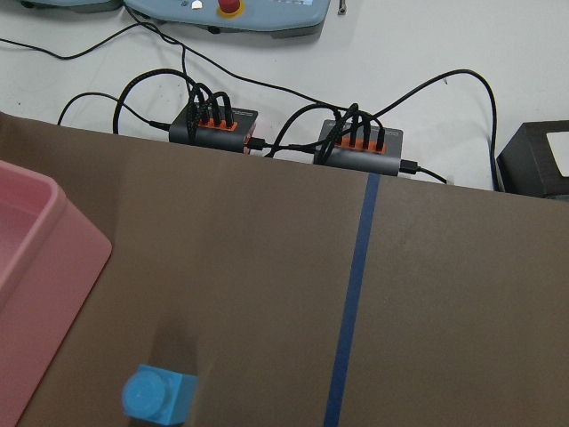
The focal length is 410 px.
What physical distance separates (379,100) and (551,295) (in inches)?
11.95

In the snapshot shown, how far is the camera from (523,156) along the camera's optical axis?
1.372 ft

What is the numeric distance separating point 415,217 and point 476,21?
0.376 metres

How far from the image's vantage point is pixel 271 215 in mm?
351

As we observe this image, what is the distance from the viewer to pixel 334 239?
0.338 meters

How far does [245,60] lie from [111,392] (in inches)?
17.07

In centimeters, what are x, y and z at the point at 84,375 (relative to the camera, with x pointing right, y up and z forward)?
(-15.0, -12.2, 30.7)

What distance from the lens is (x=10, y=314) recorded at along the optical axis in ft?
0.819

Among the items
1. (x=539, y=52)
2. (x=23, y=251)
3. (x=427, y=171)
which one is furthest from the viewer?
(x=539, y=52)

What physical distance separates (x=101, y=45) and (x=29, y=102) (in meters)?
0.129

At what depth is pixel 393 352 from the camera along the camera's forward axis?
300 mm

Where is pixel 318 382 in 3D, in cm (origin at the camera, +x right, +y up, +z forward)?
(2.4, -12.2, 29.5)

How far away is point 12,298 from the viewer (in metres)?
0.248

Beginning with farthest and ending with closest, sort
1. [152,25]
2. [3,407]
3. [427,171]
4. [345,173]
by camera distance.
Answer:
[152,25] → [427,171] → [345,173] → [3,407]

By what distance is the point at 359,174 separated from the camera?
0.361m

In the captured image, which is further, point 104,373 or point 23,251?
point 104,373

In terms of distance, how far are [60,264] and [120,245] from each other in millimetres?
69

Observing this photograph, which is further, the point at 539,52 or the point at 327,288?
the point at 539,52

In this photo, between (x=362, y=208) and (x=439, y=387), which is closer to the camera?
(x=439, y=387)

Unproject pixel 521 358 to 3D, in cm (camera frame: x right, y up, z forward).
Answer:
(16.8, -10.4, 29.2)

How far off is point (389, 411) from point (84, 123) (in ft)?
1.625

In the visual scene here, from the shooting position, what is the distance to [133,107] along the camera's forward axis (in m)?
0.545

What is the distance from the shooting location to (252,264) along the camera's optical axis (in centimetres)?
33.4
